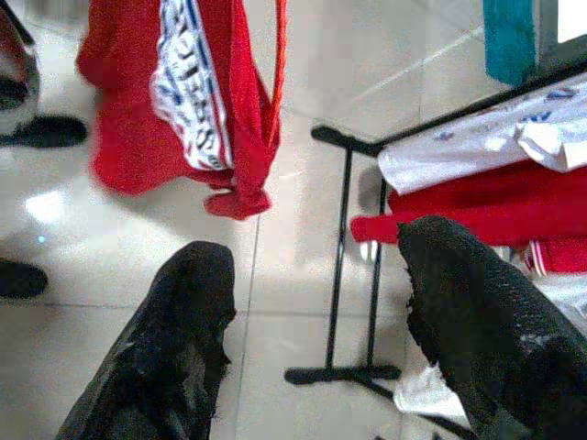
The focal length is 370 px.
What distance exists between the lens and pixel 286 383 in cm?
93.6

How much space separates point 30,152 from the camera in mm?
713

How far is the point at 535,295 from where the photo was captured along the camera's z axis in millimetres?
63

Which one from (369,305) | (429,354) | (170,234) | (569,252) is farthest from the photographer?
(369,305)

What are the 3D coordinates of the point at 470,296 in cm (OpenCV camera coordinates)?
(3.3, 1.5, 6.9)

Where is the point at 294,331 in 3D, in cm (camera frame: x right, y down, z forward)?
(-0.1, 29.7, 96.0)

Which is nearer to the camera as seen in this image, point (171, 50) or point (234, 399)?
point (171, 50)

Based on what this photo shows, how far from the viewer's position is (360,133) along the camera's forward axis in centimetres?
112.3

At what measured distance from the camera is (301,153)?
1.026 m

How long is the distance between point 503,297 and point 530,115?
0.739 metres

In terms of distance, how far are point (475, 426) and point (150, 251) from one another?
0.820 metres

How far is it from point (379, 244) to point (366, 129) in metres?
0.354

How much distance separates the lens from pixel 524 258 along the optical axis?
0.541 meters

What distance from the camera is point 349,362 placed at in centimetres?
104.2

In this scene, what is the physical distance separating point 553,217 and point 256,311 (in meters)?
0.647

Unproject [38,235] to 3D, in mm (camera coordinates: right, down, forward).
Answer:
(-500, 35, 715)

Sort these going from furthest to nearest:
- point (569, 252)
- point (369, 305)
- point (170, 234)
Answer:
point (369, 305), point (170, 234), point (569, 252)

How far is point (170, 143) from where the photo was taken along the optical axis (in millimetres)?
430

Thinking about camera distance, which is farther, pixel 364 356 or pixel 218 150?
pixel 364 356

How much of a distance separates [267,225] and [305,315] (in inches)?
10.36

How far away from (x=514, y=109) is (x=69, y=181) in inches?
35.18

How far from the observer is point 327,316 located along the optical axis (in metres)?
1.016
